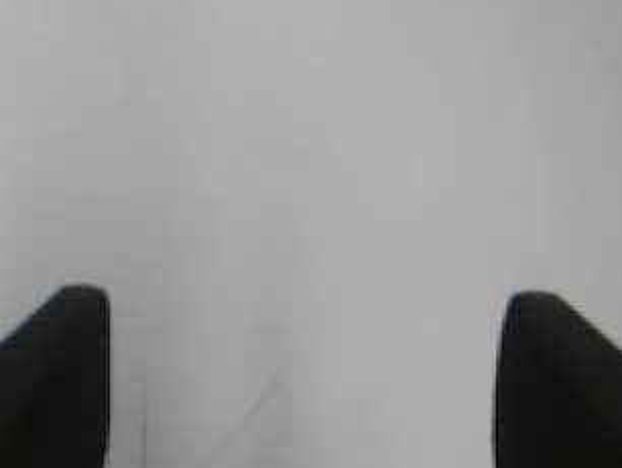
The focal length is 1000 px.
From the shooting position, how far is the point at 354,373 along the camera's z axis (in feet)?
1.206

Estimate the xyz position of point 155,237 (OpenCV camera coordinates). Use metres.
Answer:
(-0.061, 0.001, 0.393)

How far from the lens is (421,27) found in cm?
44.0

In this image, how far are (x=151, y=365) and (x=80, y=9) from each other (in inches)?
6.87

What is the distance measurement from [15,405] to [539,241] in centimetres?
32.3

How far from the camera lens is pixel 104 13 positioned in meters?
0.445

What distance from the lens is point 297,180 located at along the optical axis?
405mm

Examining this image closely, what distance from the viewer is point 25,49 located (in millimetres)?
435

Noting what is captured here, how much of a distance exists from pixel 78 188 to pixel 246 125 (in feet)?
0.242

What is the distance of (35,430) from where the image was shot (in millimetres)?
92

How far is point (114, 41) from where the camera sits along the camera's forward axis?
43.8 cm

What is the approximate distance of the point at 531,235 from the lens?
392mm

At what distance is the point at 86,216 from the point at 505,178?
16.8 centimetres

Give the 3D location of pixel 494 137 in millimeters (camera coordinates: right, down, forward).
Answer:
(76, -40, 413)

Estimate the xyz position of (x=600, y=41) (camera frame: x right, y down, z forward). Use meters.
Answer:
(0.127, -0.084, 0.434)

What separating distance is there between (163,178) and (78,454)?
0.303 meters

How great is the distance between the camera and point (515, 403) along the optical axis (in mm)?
115
